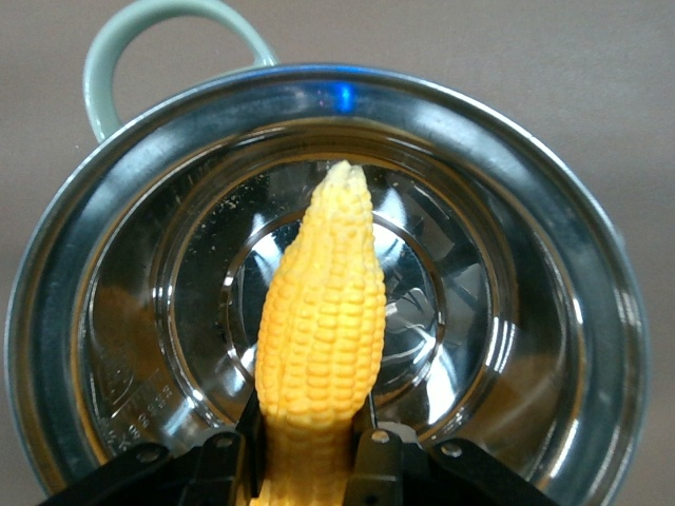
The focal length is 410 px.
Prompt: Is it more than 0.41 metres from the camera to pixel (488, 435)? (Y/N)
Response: N

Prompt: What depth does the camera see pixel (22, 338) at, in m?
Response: approx. 0.144 metres

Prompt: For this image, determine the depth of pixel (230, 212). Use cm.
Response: approx. 19.5 centimetres

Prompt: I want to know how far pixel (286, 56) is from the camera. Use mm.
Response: approx. 242 millimetres

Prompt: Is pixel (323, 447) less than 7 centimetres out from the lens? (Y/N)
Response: N

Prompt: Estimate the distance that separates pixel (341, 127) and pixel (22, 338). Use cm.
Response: approx. 13.5 centimetres

